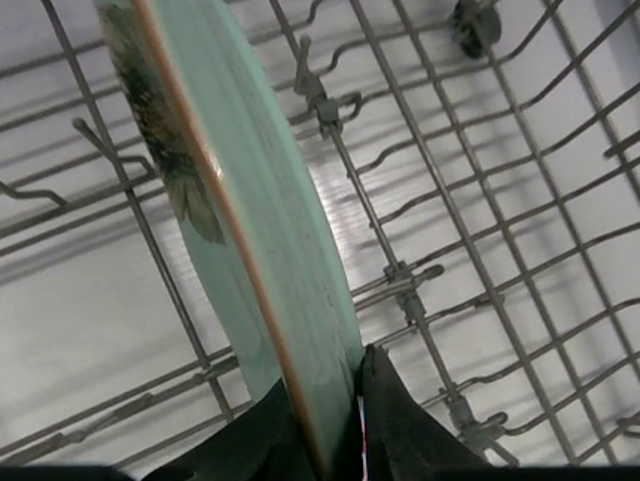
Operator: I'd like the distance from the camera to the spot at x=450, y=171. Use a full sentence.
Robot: The z-distance from the camera to the spot at x=450, y=171 is 35.0 cm.
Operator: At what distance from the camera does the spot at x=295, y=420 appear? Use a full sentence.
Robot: Along the camera's viewing axis, the spot at x=295, y=420 is 9.9 cm out.
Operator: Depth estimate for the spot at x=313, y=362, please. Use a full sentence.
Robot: The spot at x=313, y=362 has a depth from the camera of 10.7 cm.
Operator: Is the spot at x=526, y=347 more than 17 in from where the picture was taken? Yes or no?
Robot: no
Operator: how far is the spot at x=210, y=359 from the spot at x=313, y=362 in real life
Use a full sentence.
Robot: Going straight from the spot at x=313, y=362 to the spot at x=210, y=359 covers 21.9 cm.
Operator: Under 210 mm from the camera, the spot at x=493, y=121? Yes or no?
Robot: no
